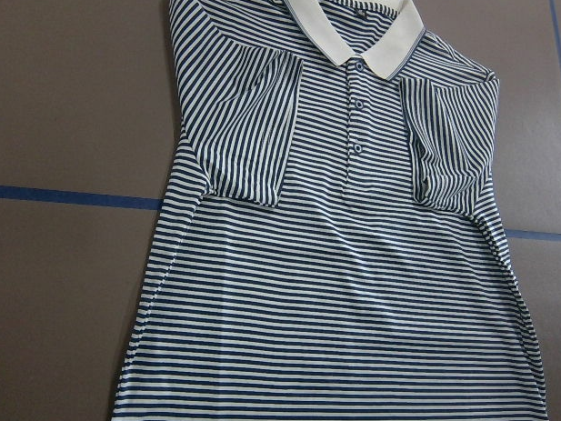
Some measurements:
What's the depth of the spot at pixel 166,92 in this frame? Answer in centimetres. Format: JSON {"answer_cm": 39.6}
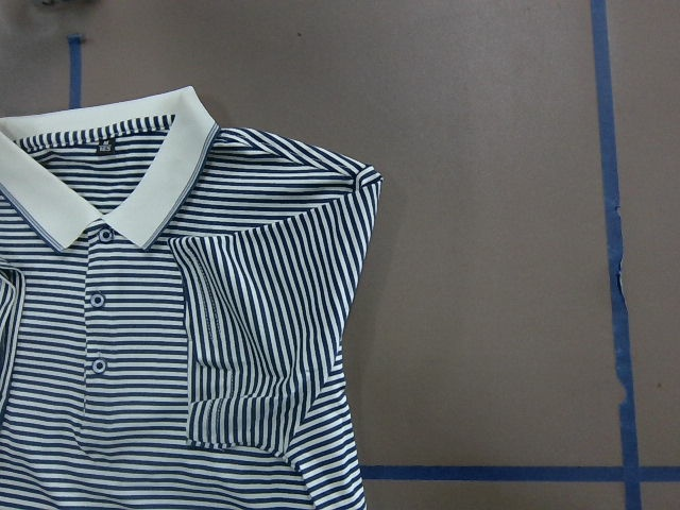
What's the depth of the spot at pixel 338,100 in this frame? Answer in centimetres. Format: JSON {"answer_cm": 36.9}
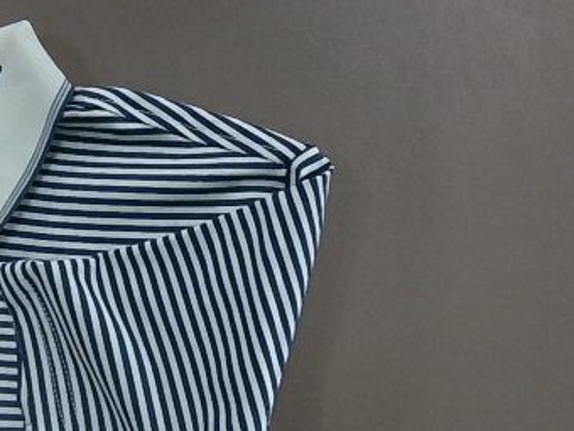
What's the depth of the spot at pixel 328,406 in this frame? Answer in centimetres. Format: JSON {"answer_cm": 34.9}
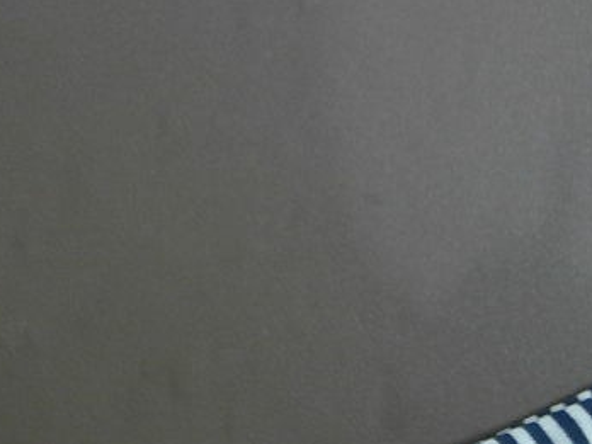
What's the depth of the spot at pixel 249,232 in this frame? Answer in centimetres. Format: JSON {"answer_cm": 16.8}
